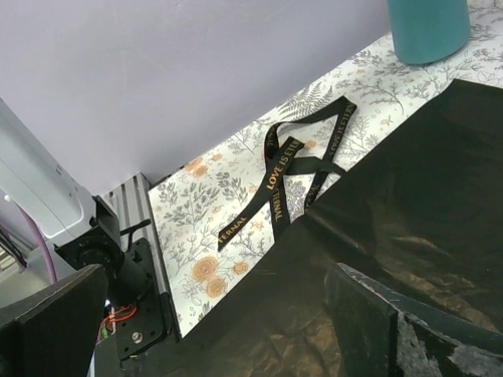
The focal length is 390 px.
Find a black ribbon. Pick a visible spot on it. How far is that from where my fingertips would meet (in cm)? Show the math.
Where the fingertips would meet: pixel (213, 275), depth ≈ 14.9 cm
Black ribbon: pixel (281, 163), depth ≈ 55.1 cm
Forward = object depth - fingertip depth = 55.1 - 14.9 = 40.2 cm
Right of the fingertips ≈ 9.1 cm
Down from the fingertips ≈ -10.3 cm
Total distance = √(forward² + right² + down²) = √(40.2² + 9.1² + (-10.3)²) = 42.5 cm
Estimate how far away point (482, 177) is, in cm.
40.3
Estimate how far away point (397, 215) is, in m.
0.42
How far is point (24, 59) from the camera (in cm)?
62.6
